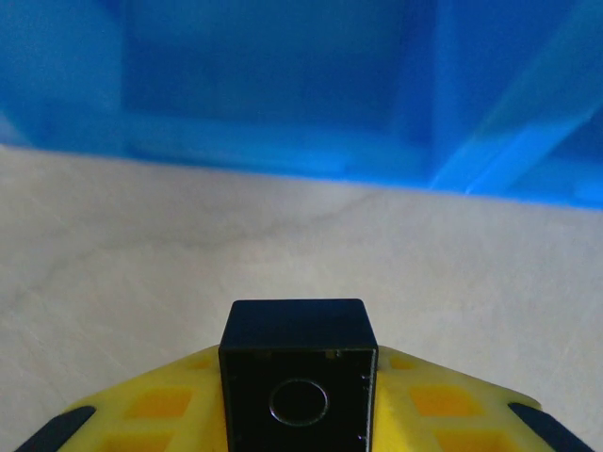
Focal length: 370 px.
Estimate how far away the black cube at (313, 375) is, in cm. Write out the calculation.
Real size ≈ 3.1 cm
Edge pixels: (220, 375), (375, 375)
Apparent size = 375 - 220 = 155 px
Distance from the camera = focal length · real size / apparent size = 370 · 3.1 / 155 = 7.4 cm
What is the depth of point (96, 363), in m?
0.187
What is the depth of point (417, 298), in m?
0.189
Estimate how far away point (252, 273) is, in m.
0.184
